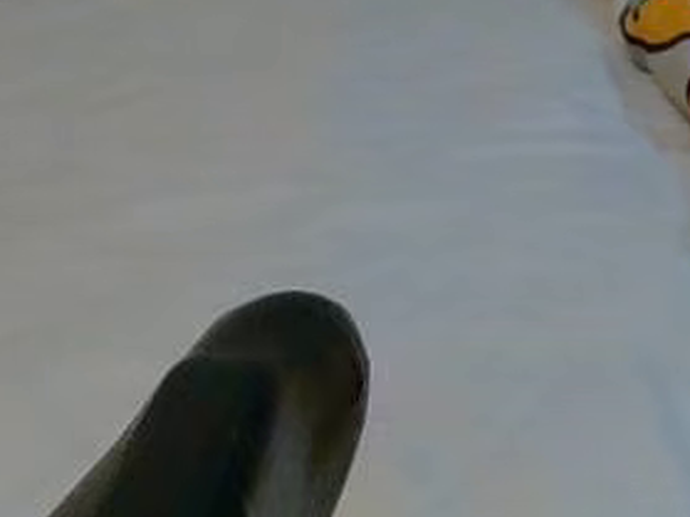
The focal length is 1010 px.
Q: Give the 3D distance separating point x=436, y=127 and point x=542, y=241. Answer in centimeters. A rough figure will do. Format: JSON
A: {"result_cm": 15}
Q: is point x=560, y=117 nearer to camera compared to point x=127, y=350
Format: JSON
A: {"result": false}
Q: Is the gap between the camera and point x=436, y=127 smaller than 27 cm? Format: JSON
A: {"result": false}
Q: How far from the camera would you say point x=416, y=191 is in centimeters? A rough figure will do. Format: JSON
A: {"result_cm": 53}
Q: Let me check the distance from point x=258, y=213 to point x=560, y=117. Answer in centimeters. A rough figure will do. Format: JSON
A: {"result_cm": 17}
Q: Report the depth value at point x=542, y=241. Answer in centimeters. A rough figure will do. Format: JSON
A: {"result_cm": 46}
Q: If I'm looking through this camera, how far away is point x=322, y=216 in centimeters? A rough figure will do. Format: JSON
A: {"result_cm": 53}
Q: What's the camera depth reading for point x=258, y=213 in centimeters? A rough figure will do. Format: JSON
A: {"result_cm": 55}
